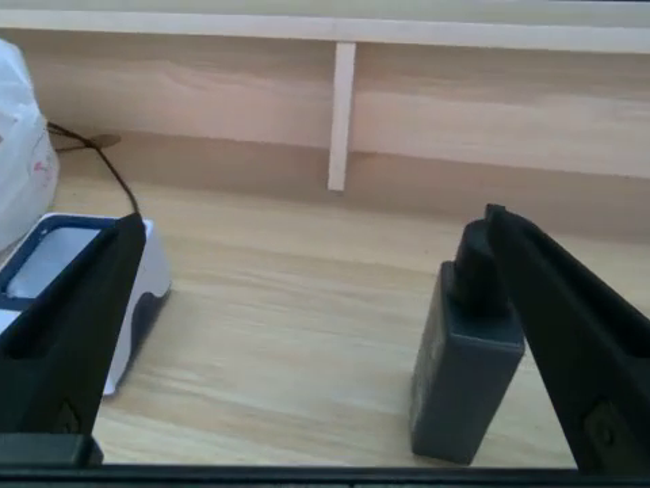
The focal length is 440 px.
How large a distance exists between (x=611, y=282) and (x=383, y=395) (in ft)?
0.781

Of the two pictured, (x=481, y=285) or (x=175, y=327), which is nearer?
(x=481, y=285)

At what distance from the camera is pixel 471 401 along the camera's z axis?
24.2 cm

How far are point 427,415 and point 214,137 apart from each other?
1.644ft

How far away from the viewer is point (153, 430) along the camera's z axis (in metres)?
0.291

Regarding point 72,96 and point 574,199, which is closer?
point 574,199

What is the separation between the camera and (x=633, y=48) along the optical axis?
1.293 feet

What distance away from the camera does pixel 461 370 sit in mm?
228

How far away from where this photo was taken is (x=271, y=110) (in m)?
0.593

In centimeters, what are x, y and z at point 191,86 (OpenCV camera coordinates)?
(-18.0, -21.2, 59.3)

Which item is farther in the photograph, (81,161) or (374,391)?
(81,161)

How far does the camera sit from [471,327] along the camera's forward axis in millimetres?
222

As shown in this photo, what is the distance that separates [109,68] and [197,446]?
0.536 meters

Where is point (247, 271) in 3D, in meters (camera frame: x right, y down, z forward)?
(-0.073, 0.026, 0.414)

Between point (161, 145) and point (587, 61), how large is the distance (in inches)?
20.34

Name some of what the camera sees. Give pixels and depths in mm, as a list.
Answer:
- dark bottle (466, 366): 226 mm

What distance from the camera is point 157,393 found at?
0.312 meters

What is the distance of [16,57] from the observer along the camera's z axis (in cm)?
43.8
